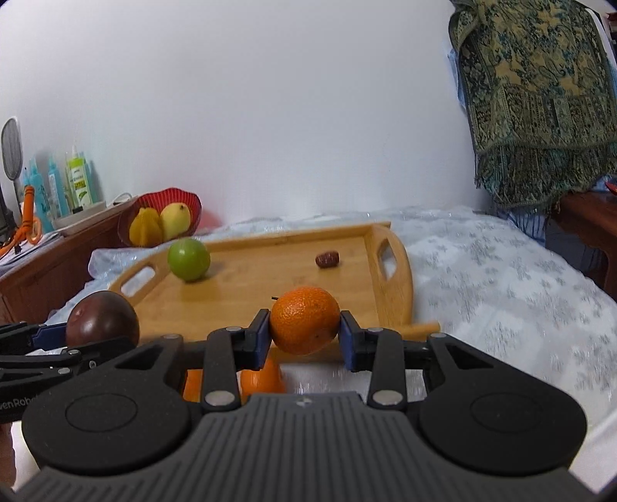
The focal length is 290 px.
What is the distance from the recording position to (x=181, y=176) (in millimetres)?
737

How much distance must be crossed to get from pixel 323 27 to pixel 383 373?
0.75 meters

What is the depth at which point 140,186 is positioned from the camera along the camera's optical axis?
2.486ft

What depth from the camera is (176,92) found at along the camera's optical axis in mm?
648

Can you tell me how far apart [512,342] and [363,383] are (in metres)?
0.13

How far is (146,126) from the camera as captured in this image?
0.69m

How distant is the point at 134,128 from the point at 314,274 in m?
0.74

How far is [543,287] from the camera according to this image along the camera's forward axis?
0.24m

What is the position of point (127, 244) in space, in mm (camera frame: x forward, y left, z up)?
(561, 405, 5)

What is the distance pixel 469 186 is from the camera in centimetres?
66.2

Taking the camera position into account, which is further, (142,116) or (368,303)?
(142,116)

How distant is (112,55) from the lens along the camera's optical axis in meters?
0.60

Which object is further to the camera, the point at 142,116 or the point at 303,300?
the point at 142,116

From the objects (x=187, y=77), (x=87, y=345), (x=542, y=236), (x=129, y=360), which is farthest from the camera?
(x=187, y=77)

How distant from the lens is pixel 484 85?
0.52 metres

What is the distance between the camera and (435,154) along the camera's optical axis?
64.7 cm

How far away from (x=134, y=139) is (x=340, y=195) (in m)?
0.63

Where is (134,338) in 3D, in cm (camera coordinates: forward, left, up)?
(17.3, 12.4, -6.6)

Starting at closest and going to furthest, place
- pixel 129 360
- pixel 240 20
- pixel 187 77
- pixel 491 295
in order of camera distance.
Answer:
pixel 129 360
pixel 491 295
pixel 240 20
pixel 187 77

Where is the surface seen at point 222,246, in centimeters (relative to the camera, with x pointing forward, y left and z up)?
(45.8, 13.8, 0.0)

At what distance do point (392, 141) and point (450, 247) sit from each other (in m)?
0.39

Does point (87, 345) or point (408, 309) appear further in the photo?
point (408, 309)

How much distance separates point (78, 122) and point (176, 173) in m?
0.49
